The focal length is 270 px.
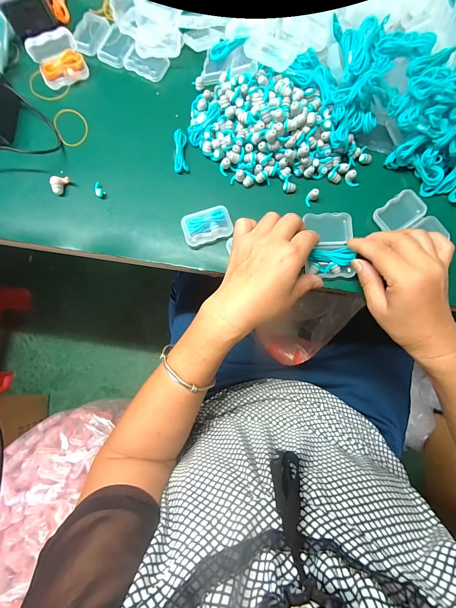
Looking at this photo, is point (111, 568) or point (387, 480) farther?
point (387, 480)

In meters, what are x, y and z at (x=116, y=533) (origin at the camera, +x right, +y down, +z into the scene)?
(-0.081, 0.168, 0.197)

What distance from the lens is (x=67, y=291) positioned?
1019mm

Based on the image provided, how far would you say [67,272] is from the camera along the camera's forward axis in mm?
1016

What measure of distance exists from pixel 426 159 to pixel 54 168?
0.435m

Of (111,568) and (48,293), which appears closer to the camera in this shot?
(111,568)

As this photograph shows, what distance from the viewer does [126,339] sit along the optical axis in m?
1.029

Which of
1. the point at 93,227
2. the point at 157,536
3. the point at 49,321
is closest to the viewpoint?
the point at 157,536

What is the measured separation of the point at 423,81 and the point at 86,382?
1146 millimetres

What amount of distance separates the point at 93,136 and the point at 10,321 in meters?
0.914

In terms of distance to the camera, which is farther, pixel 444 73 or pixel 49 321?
pixel 49 321

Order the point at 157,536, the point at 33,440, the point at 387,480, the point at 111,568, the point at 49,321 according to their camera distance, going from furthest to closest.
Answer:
the point at 49,321 → the point at 33,440 → the point at 387,480 → the point at 157,536 → the point at 111,568

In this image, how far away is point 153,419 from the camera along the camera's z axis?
25.6 cm

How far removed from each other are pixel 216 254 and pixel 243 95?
191 mm

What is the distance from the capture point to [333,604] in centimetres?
15.5

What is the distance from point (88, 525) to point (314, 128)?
1.388 feet

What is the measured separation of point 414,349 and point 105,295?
3.348 ft

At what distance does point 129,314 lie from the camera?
1.047 m

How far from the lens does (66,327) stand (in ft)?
3.325

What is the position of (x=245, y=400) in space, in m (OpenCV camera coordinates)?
(0.023, 0.130, 0.363)

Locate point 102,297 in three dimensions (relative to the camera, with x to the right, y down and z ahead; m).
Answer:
(-0.485, -0.024, 1.040)

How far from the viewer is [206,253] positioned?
0.313 m

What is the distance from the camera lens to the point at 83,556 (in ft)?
0.599
